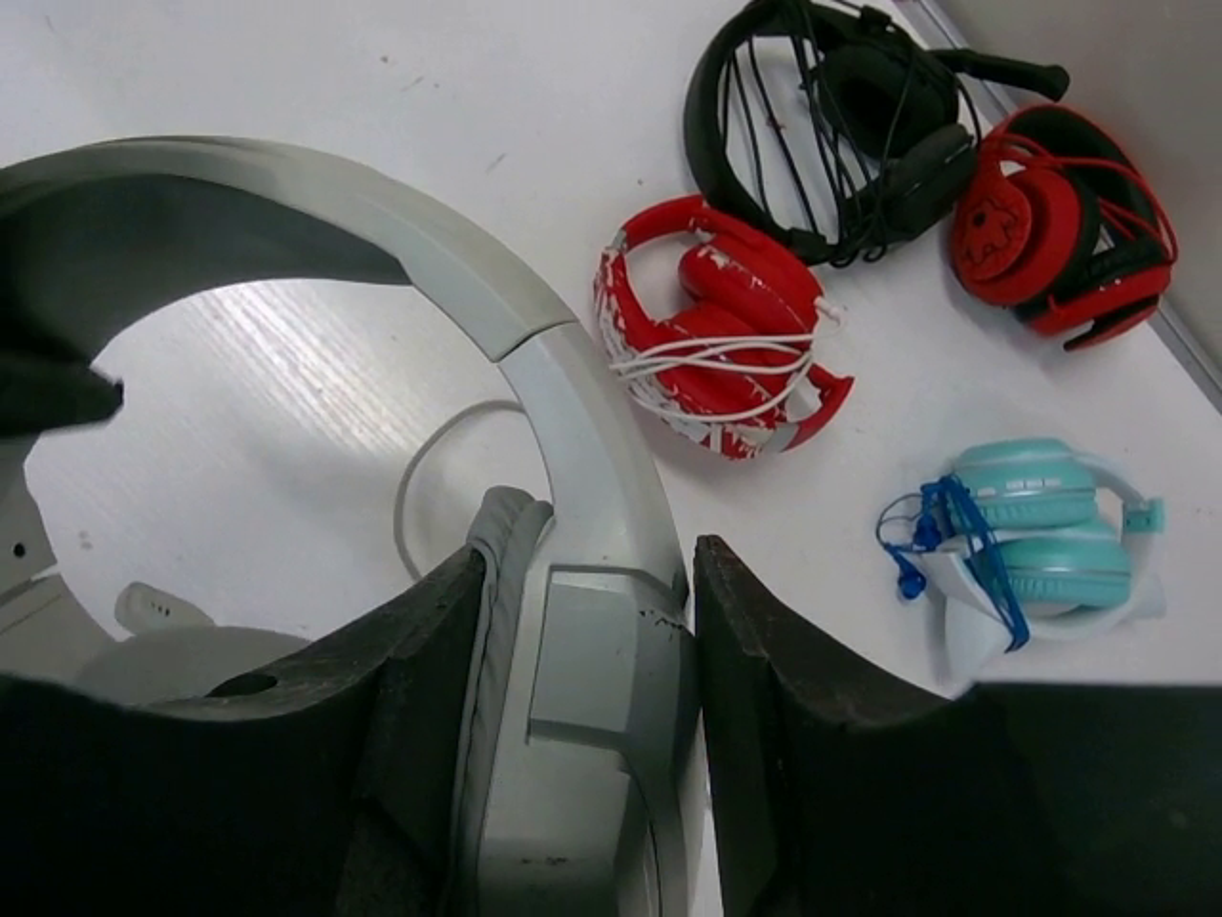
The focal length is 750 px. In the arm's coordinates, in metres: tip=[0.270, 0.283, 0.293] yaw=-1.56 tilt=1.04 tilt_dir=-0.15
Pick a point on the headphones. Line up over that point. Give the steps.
Headphones: pixel (757, 297)
Where the gripper would land: (598, 549)
Offset right in the picture ≈ 0.127 m
Offset up in the picture ≈ 0.136 m
Picture right, in the arm's axes = (cos(yaw), sin(yaw)) = (cos(-1.56), sin(-1.56)) = (0.011, -1.000)
Picture up, in the arm's axes = (-sin(yaw), cos(yaw)) = (1.000, 0.011)
Move = offset right · picture right + offset up · picture up = 0.127 · (0.011, -1.000) + 0.136 · (1.000, 0.011) = (0.137, -0.126) m
Goal = tip + move = (0.270, 0.283) + (0.137, -0.126) = (0.407, 0.157) m
Length of the move = √(0.137² + (-0.126)²) = 0.186 m
Already lined up (within 0.02 m)? 0.186 ≥ 0.02, so no
